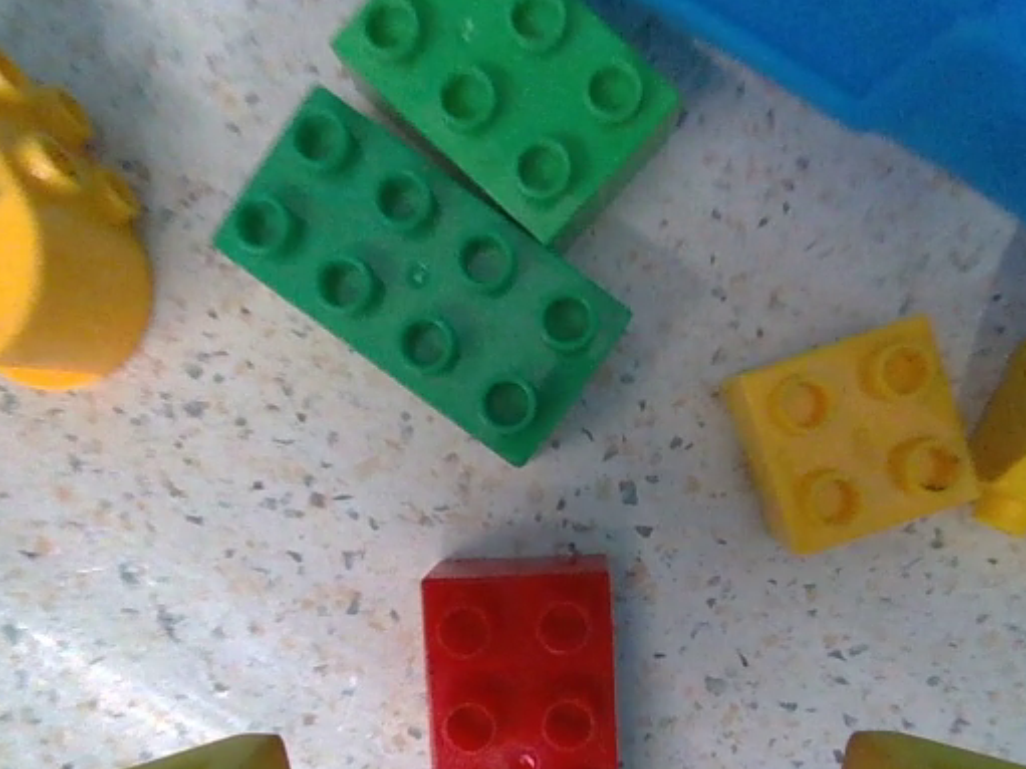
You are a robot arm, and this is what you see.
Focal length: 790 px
Sliding the small green plastic studded brick at 346,223 over to the yellow lego at 852,434 would move it in the image in this vertical direction: down.
For the small green plastic studded brick at 346,223 to get to the yellow lego at 852,434, it must be dragged across the image to the right.
